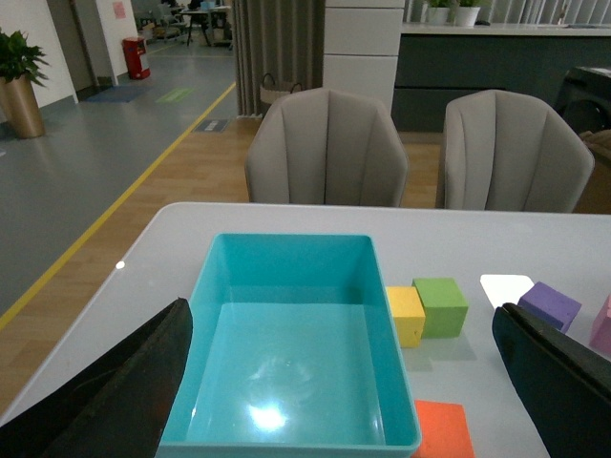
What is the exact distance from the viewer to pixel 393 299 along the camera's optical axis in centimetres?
52.7

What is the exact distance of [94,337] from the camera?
0.553 m

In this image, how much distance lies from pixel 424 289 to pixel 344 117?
58.1 cm

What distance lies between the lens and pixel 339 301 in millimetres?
610

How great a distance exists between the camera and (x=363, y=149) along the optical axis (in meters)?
0.979

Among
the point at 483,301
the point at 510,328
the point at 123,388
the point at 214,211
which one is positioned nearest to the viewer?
the point at 123,388

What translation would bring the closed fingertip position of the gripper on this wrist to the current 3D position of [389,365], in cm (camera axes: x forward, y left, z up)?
(32.3, -8.5, -12.5)

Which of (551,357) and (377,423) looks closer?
(551,357)

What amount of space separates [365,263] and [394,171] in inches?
17.73

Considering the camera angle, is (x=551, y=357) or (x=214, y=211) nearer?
(x=551, y=357)

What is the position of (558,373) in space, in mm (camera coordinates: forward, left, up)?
(78, -52, -29)

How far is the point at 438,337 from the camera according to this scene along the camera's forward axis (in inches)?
21.47

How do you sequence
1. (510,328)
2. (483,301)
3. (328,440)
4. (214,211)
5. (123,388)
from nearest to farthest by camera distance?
(123,388), (510,328), (328,440), (483,301), (214,211)

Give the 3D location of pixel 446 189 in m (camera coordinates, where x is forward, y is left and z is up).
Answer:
(0.986, -0.366, 0.117)

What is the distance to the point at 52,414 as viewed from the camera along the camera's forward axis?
6.1cm

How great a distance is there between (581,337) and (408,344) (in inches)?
10.26

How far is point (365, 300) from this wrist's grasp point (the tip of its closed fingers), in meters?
0.499

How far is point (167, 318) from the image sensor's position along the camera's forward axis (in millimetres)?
88

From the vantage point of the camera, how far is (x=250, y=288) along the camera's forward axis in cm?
63.1

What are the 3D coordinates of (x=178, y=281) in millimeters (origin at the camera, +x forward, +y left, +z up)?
(661, 221, -81)

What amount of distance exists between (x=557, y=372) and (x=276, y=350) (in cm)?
48.2

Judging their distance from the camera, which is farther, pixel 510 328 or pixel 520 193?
pixel 520 193

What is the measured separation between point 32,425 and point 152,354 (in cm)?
2.3

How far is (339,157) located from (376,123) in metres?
0.126

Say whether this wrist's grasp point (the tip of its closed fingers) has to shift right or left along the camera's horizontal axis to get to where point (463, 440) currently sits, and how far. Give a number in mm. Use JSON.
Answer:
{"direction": "right", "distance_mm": 142}

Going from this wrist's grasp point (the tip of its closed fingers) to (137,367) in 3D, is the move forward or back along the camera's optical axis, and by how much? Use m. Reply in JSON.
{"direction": "back", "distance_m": 0.027}

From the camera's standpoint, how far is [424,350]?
53.2 centimetres
